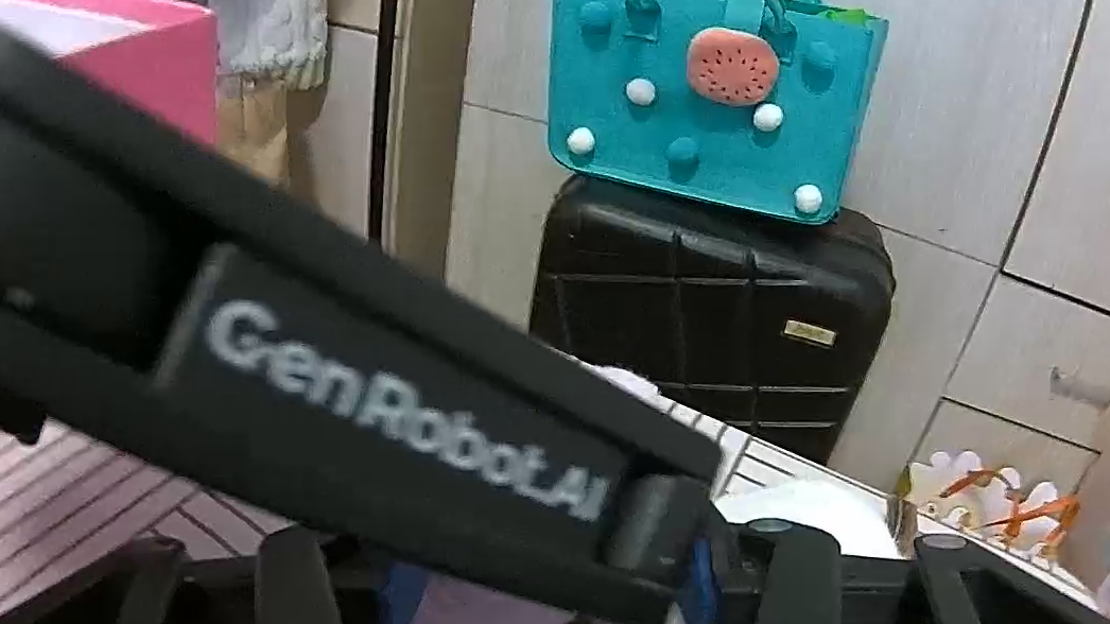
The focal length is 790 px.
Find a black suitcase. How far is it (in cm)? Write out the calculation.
Pixel: (760, 323)
Opposite edges: (550, 213), (875, 354)
Span in pixels = sqrt((875 - 550)^2 + (354 - 213)^2) = 354 px
True span ≈ 34.5 cm
Depth = focal length * true span / span in pixels = 790 * 34.5 / 354 = 77.0 cm
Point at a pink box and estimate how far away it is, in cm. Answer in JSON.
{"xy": [146, 50], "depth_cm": 22.5}
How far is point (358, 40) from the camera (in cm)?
115.5
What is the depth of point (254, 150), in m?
1.087
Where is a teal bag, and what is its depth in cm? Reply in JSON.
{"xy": [701, 88], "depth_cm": 67.6}
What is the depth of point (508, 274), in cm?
109.0
